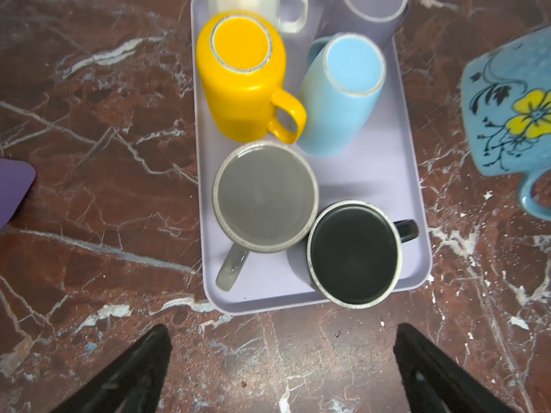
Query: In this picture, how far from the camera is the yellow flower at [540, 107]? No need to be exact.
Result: approximately 12 cm
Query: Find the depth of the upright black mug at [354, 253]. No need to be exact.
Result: approximately 18 cm
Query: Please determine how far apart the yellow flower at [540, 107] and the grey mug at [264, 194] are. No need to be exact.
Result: approximately 17 cm
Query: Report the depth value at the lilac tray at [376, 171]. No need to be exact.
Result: approximately 30 cm
